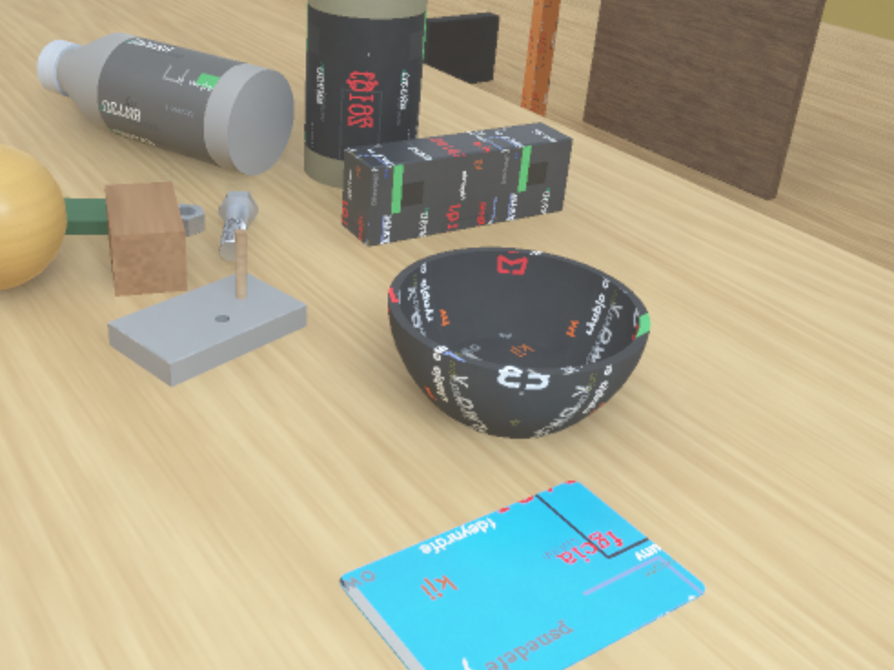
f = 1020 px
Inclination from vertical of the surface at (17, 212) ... 24°
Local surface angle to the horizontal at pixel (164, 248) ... 90°
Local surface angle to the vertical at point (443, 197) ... 0°
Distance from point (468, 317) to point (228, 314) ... 89mm
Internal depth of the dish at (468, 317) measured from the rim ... 30mm
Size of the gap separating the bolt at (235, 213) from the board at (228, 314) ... 21mm
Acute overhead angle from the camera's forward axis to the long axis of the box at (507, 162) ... 55°
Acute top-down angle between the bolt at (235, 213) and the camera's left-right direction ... 84°
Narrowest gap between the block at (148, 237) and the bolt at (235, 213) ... 15mm
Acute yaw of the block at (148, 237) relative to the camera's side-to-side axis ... 71°
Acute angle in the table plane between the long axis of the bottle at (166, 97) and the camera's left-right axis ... 29°
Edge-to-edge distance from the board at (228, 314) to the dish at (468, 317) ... 44mm
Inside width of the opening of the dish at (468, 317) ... 80mm
